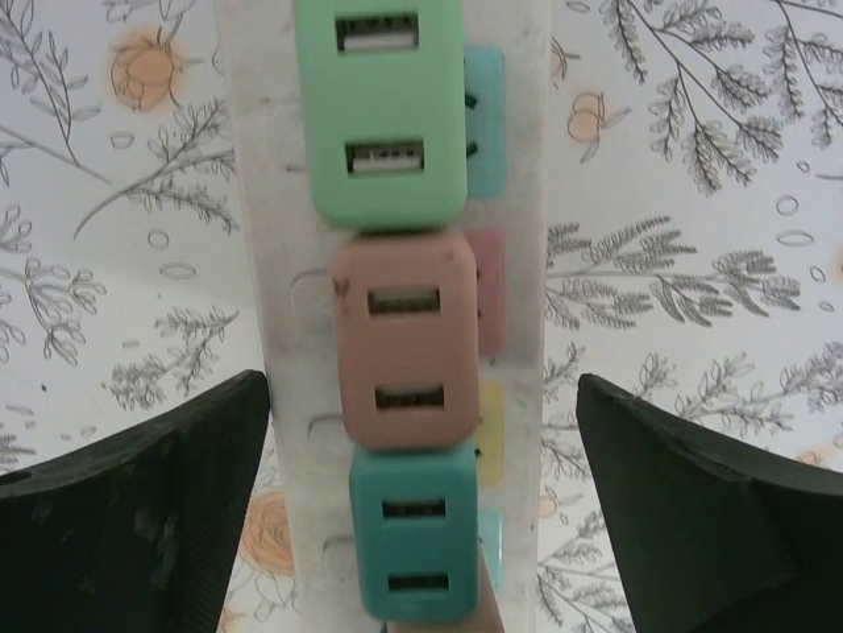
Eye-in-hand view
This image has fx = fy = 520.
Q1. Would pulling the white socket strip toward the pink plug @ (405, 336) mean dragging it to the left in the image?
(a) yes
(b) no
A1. (b)

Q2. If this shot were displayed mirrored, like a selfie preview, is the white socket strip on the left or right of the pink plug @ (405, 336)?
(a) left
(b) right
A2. (b)

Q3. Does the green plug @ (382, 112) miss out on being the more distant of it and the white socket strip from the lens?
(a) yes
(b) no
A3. (a)

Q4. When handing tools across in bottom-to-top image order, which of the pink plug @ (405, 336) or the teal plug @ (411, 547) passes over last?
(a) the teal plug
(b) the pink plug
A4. (b)

